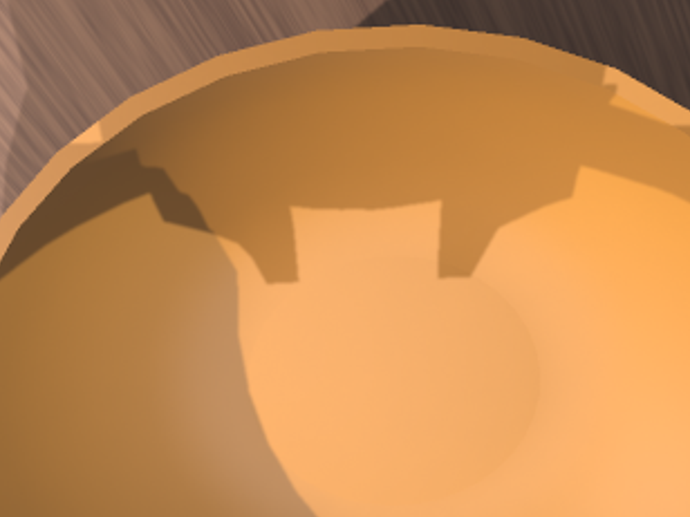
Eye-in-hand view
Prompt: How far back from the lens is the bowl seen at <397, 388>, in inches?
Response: Its depth is about 7.2 in.

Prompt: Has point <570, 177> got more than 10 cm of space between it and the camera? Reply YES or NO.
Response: YES

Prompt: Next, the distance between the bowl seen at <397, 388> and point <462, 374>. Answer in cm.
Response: approx 1.6 cm

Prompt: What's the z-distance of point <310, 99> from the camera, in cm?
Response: I'd say 13.8 cm.

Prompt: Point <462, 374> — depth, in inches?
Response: I'd say 7.1 in.

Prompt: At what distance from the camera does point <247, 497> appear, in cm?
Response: Point <247, 497> sits about 19.6 cm away.

